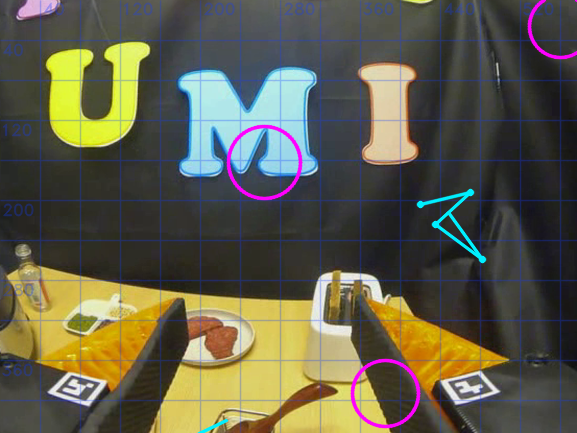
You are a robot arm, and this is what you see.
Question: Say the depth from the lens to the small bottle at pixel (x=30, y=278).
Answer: Approx. 622 mm.

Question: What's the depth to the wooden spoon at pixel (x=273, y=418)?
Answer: Approx. 349 mm.

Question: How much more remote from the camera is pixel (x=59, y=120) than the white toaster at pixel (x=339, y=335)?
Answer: Approx. 266 mm.

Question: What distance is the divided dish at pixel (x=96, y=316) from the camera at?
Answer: Approx. 678 mm.

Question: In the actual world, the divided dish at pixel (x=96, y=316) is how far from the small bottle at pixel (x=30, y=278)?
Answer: Approx. 194 mm.

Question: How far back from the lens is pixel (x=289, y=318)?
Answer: Approx. 767 mm.

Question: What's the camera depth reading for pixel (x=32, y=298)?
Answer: Approx. 633 mm.

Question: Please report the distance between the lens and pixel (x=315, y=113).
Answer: Approx. 840 mm.

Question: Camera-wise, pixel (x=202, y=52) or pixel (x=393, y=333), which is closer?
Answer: Pixel (x=393, y=333).

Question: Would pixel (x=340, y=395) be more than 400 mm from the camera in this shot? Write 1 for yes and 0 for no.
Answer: 1

